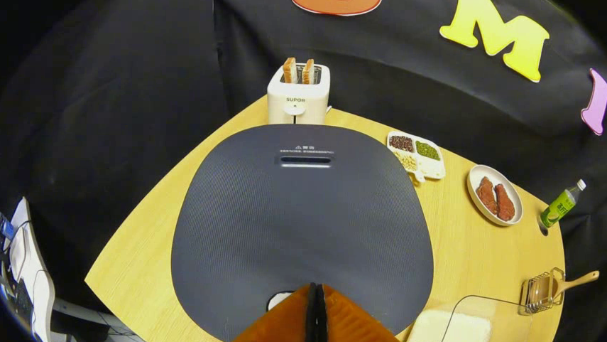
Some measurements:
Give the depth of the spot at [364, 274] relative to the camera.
13.0 cm
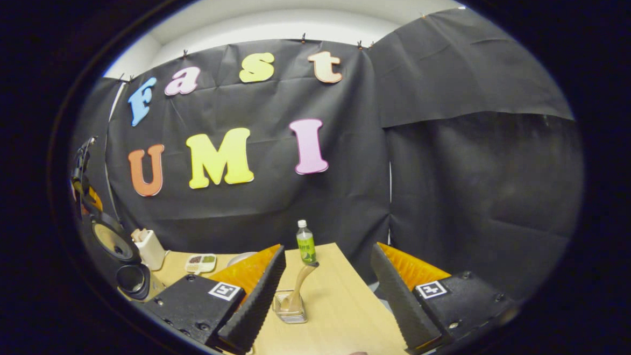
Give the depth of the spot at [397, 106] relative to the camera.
77.6 cm
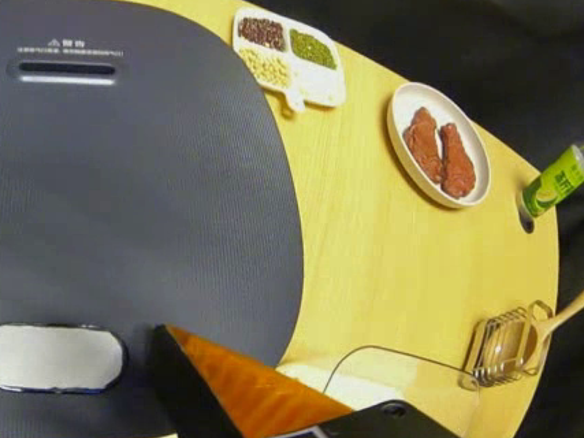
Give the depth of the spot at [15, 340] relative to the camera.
11.3 cm
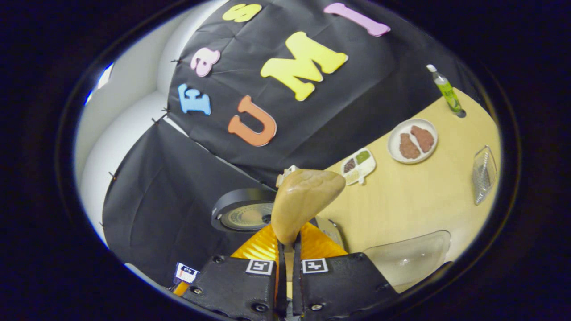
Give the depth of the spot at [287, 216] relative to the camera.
8.8 cm
